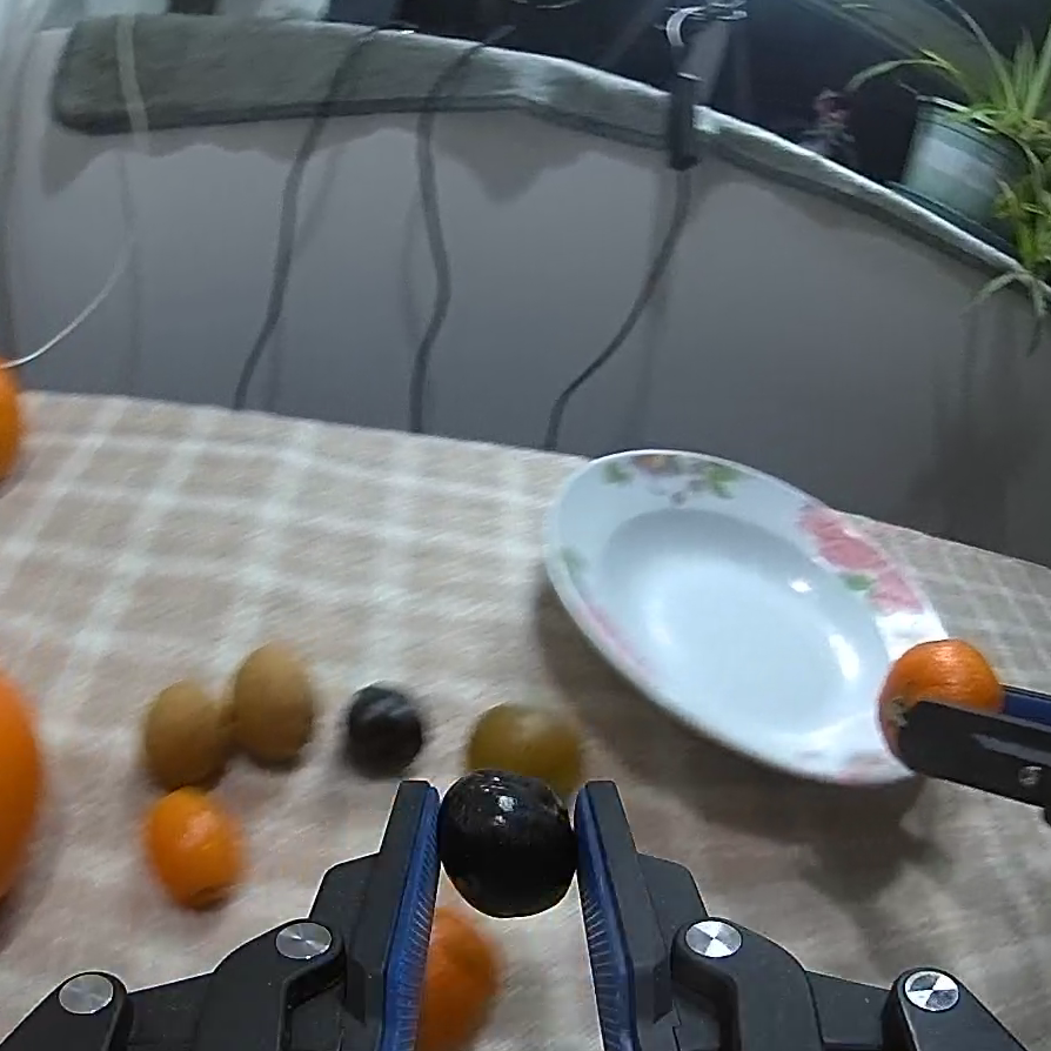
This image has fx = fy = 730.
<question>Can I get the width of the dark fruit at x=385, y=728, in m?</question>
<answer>~0.023 m</answer>
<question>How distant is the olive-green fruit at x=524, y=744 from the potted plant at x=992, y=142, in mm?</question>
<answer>~646 mm</answer>
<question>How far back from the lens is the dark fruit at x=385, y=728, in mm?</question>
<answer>~194 mm</answer>
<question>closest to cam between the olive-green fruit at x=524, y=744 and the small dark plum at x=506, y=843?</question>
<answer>the small dark plum</answer>
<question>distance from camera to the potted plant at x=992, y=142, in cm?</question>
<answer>~41.6 cm</answer>
